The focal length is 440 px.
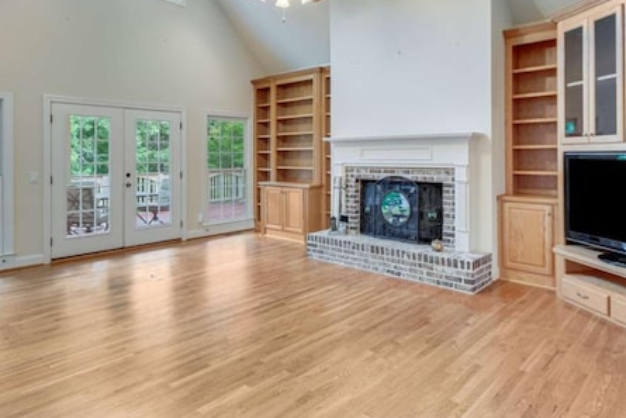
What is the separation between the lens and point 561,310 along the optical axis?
13.0 ft

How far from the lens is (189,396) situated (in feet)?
8.23

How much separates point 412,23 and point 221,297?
3.76 metres

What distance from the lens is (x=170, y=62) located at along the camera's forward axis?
21.6 ft

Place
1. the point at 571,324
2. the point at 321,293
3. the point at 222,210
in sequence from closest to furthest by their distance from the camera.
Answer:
the point at 571,324, the point at 321,293, the point at 222,210

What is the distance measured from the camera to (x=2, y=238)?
513cm

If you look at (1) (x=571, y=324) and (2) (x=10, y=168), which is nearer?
(1) (x=571, y=324)

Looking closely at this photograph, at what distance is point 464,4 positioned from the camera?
466 centimetres

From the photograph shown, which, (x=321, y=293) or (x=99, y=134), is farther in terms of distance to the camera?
(x=99, y=134)

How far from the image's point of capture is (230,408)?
2.39 m

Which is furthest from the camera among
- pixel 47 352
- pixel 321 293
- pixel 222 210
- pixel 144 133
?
pixel 222 210

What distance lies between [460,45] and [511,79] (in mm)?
675

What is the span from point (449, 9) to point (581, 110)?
177 cm

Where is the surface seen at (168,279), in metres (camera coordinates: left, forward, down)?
(1.61, 4.83, 0.77)

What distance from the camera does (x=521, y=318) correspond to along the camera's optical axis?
148 inches

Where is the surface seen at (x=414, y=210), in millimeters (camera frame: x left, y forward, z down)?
(-1208, 5318, 8)

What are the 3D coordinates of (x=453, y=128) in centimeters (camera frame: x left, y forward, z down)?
(-156, 490, -90)

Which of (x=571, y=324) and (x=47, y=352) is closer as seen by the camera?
(x=47, y=352)

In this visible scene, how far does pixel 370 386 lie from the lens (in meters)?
2.65

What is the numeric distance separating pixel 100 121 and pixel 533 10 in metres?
5.59

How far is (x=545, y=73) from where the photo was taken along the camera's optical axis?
4879 mm

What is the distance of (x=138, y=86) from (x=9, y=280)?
310cm

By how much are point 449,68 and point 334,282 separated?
2694mm
